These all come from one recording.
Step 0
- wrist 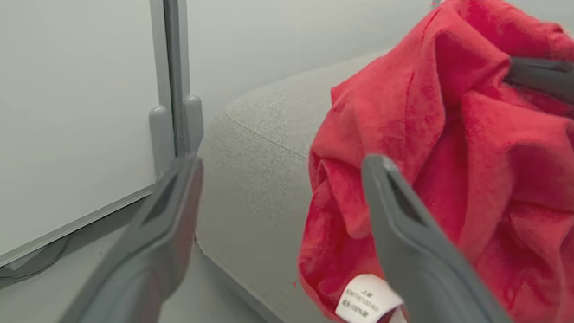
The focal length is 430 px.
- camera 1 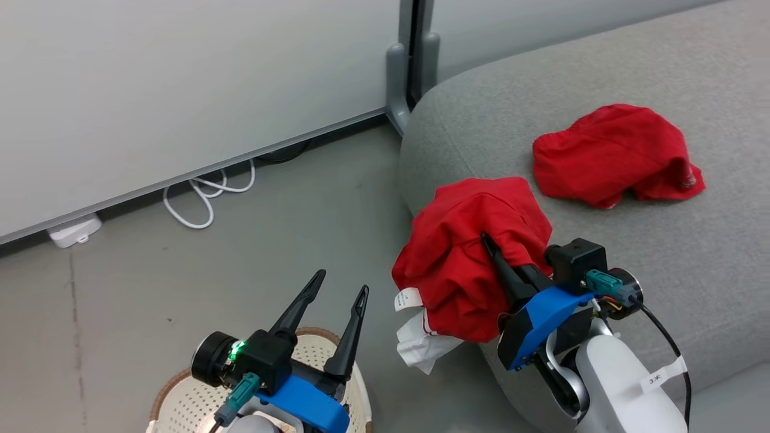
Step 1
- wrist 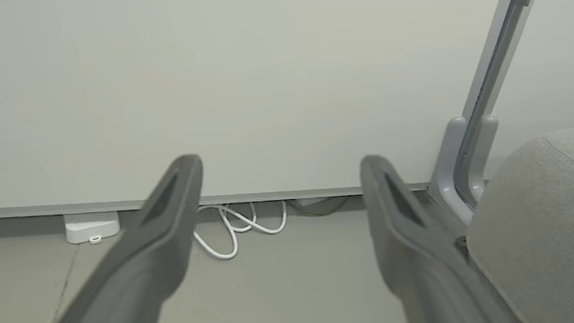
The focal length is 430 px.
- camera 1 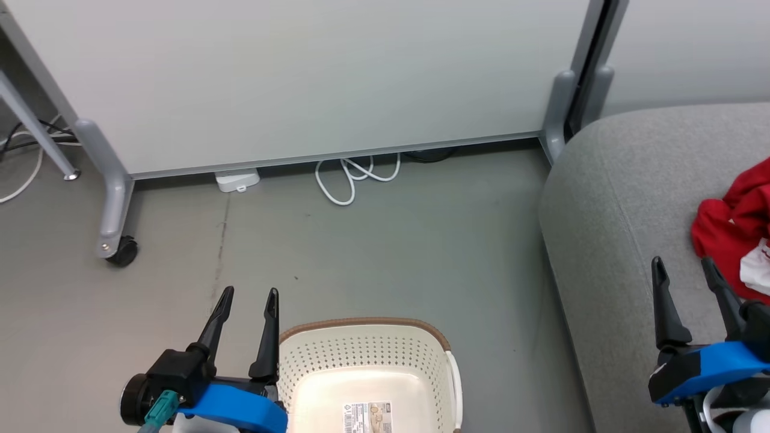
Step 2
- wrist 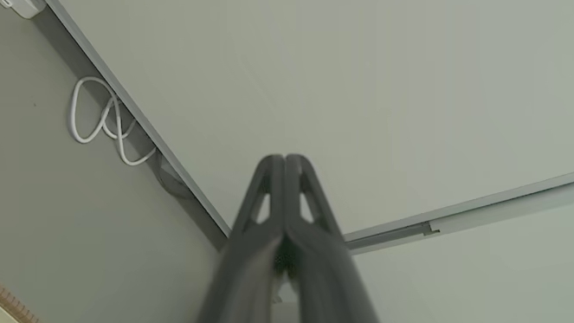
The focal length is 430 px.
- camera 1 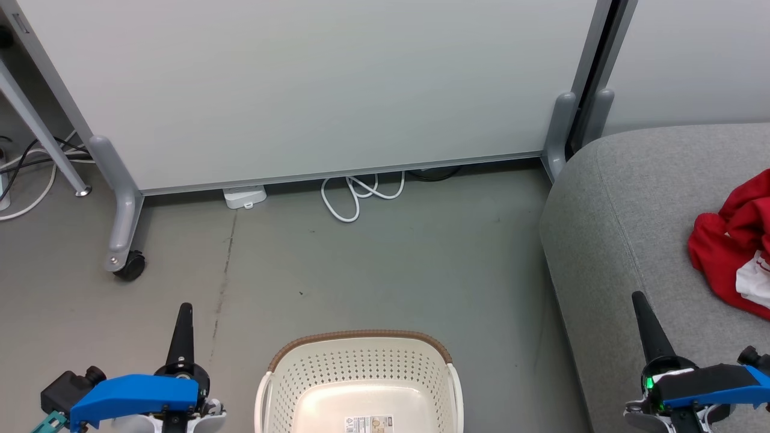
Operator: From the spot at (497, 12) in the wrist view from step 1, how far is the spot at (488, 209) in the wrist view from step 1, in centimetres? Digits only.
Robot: 36.6
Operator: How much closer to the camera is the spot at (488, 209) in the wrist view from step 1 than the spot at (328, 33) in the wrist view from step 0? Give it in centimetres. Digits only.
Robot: 44.7
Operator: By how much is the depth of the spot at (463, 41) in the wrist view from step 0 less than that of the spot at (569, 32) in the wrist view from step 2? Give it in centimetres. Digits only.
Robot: 47.9
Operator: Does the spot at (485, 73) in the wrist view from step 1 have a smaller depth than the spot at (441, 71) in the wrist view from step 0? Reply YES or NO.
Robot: NO
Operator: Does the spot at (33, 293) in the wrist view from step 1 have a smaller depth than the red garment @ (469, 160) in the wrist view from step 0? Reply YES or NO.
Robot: NO
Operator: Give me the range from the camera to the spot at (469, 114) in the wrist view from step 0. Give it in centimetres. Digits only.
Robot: 16.5
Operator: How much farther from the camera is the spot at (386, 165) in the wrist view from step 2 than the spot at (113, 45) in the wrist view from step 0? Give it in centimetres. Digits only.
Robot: 14.4
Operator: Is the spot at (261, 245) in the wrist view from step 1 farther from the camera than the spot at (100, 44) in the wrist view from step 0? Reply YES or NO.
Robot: YES
